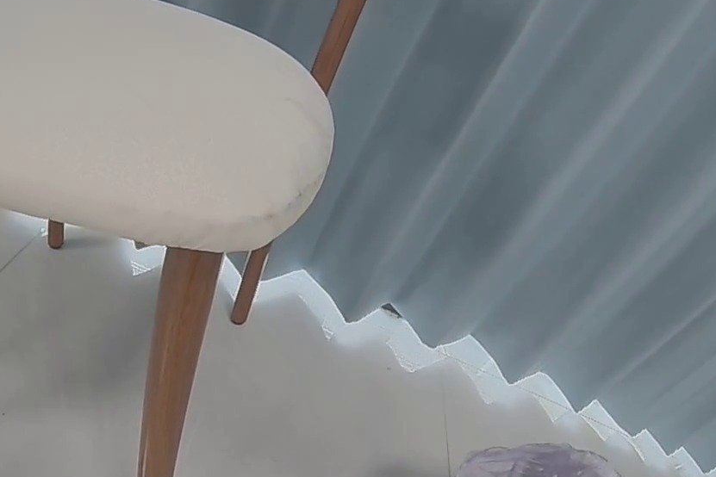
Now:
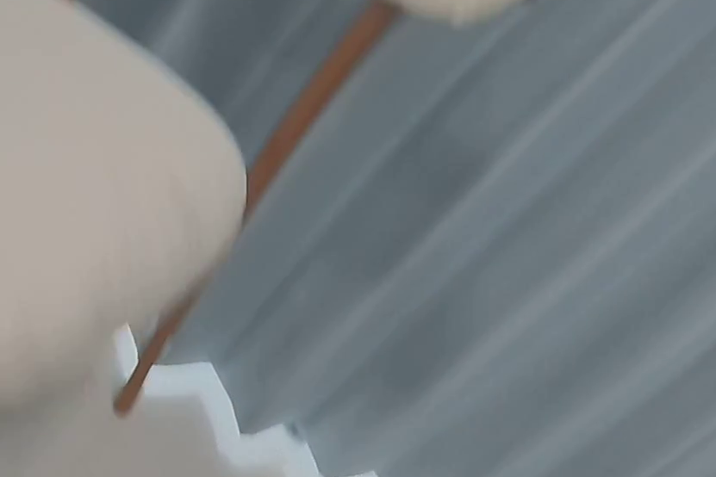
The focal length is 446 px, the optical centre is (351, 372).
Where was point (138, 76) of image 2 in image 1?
[208, 30]
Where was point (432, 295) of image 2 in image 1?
[491, 155]
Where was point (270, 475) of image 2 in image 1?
[378, 350]
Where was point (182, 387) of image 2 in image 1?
[282, 292]
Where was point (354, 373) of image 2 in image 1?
[435, 242]
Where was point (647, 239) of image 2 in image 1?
[681, 64]
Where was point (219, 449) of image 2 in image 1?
[328, 336]
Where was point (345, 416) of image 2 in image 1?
[437, 277]
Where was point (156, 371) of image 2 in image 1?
[260, 282]
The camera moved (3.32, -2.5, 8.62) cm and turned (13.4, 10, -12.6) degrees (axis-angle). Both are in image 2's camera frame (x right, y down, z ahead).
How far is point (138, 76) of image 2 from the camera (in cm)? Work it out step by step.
In image 1: (208, 30)
Lens distortion: too large to triangulate
Depth by eye ≈ 26.8 cm
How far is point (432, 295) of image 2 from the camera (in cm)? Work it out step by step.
In image 1: (491, 155)
Lens distortion: too large to triangulate
Depth by eye ≈ 67.0 cm
